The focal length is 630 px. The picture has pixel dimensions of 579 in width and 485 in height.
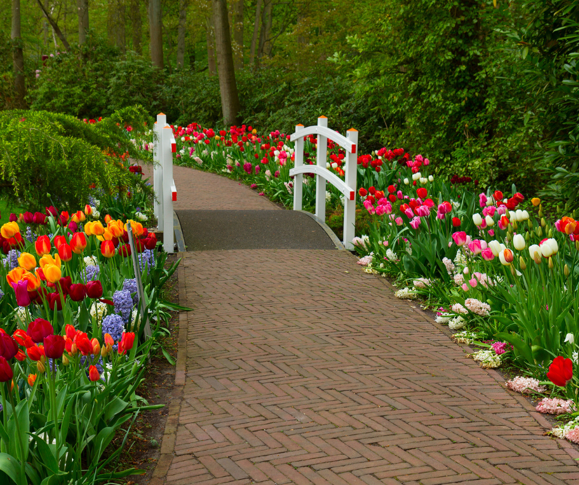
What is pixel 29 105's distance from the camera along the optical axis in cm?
2198

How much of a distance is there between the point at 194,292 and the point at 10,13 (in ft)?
100

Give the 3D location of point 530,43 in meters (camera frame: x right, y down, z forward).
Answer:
(2.37, -1.96, 6.18)

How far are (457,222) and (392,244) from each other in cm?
94

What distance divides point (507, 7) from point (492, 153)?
2.73 meters

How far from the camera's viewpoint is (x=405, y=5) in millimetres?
10094

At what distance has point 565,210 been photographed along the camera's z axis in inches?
228

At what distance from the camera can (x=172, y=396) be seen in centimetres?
389

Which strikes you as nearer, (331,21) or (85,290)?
(85,290)

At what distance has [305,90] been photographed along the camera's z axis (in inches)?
642

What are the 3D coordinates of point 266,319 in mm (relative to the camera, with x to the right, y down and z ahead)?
(-188, 626, 5125)

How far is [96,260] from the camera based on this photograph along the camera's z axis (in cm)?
484

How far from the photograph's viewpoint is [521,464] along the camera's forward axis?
3.15 m

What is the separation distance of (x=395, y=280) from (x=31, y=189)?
3.70m

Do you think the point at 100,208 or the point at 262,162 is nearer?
the point at 100,208

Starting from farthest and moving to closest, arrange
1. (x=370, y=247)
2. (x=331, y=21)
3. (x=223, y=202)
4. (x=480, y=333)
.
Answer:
(x=331, y=21)
(x=223, y=202)
(x=370, y=247)
(x=480, y=333)

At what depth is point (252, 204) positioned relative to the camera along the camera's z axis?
1040cm

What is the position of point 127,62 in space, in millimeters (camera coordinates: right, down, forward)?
(-5353, -5942, 20719)

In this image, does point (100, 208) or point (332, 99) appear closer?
point (100, 208)

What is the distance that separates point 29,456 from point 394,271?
14.2ft

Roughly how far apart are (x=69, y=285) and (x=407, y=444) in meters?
1.99

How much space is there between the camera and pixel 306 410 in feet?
12.0

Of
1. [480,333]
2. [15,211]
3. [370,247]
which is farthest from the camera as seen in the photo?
[15,211]
